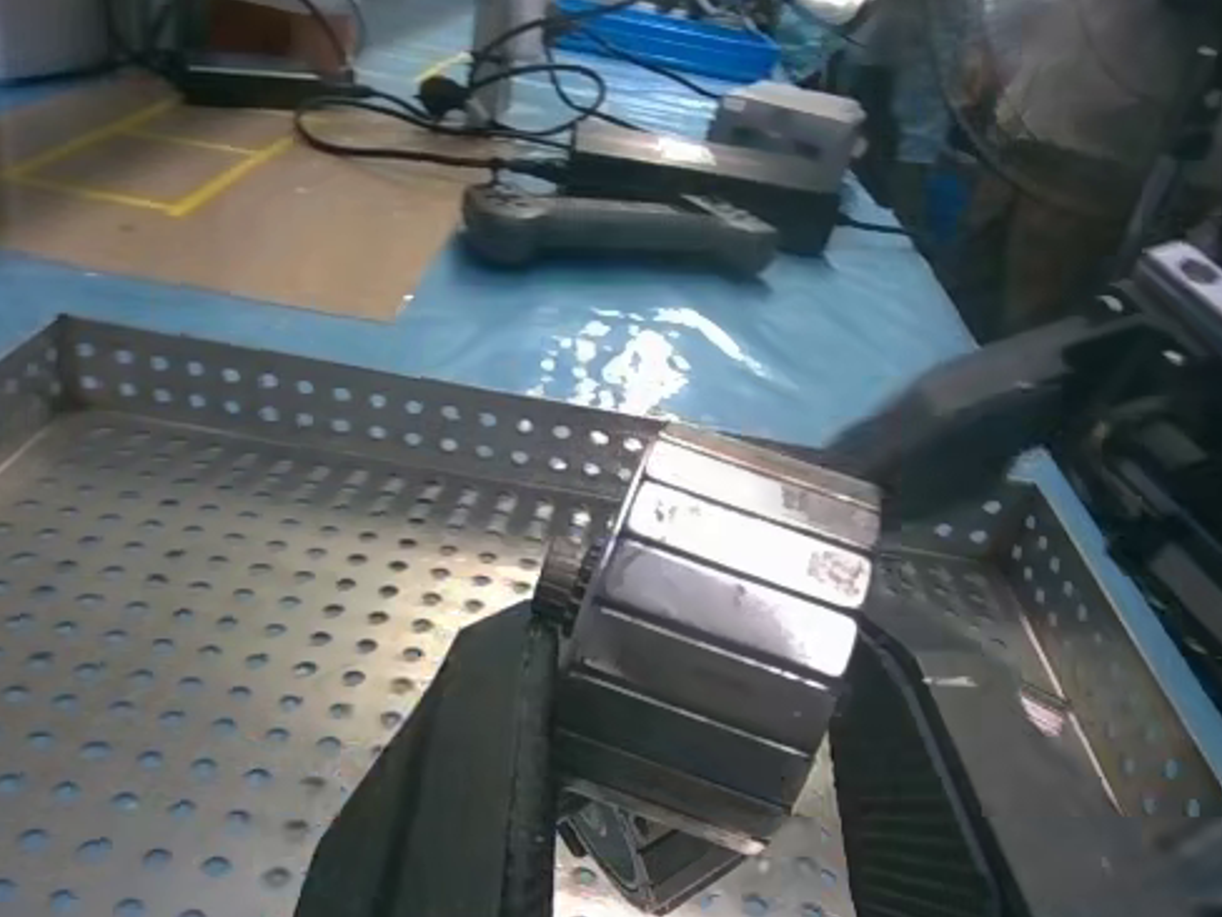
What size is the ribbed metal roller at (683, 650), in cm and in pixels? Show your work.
Actual span ≈ 4.9 cm
Opposite edges: (610, 872), (751, 447)
Span in the image = √((751 - 610)² + (872 - 447)²) = 448 px
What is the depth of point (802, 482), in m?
0.096
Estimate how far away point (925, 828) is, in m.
0.070
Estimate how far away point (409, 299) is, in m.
0.540
